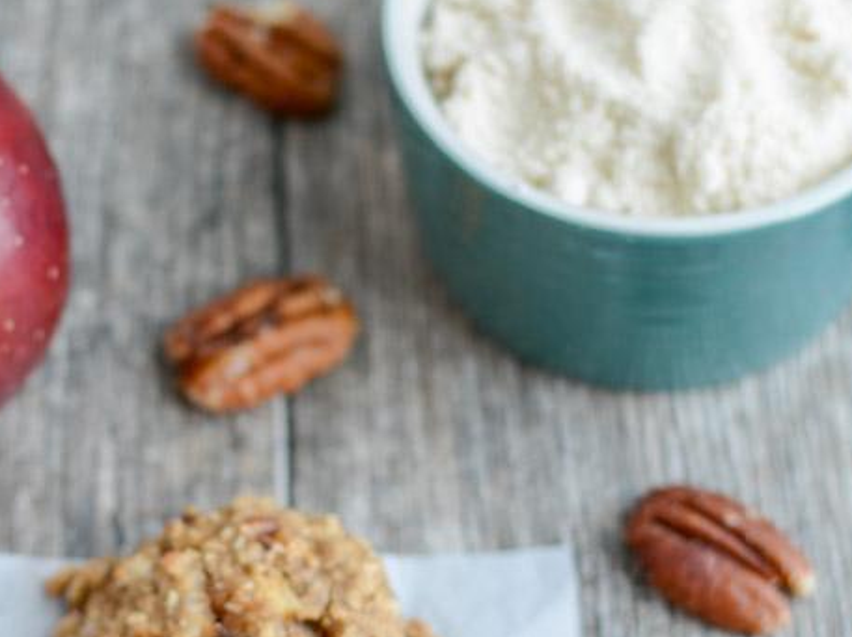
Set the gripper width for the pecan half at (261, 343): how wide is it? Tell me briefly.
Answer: The width across the pecan half at (261, 343) works out to 2.2 cm.
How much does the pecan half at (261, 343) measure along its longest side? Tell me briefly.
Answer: Physically, the pecan half at (261, 343) is about 3.5 cm in length.
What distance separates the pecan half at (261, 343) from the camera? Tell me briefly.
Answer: The z-distance from the camera to the pecan half at (261, 343) is 53.1 cm.
